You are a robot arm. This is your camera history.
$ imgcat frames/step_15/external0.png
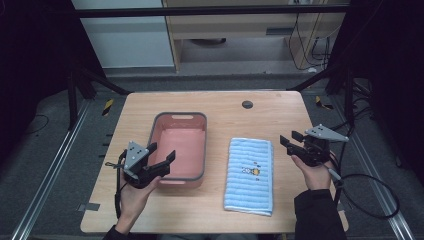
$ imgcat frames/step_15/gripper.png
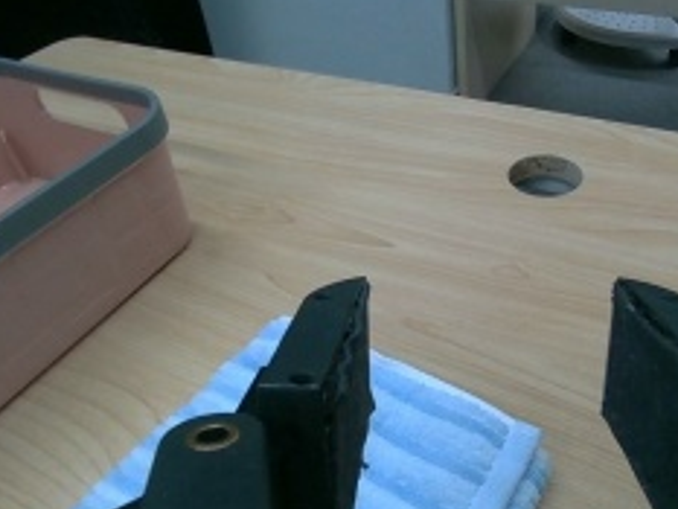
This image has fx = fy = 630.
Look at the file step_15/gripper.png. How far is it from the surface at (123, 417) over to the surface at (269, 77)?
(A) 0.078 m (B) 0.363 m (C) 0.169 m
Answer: B
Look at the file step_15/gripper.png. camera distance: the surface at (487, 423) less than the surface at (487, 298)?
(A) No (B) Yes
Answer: B
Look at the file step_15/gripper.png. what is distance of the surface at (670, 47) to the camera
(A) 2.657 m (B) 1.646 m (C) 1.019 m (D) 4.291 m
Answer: B
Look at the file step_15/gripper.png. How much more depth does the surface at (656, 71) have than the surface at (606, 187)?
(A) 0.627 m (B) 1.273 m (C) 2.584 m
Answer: B
